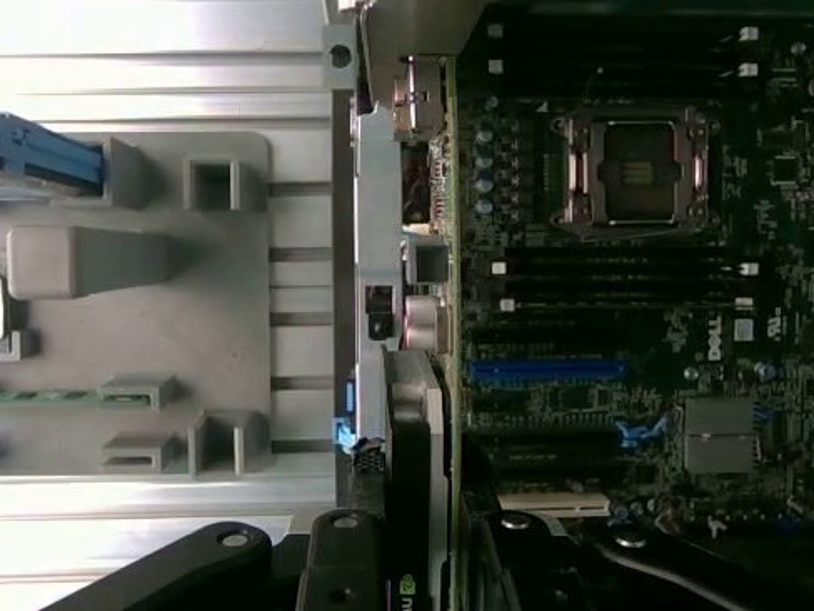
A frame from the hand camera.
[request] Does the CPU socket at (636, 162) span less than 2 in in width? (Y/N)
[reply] N
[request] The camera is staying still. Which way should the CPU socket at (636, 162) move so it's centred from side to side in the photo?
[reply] left
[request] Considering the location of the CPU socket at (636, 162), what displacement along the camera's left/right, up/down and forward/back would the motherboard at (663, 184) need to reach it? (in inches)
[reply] 0.6 in left; 0.5 in up; 0.0 in back
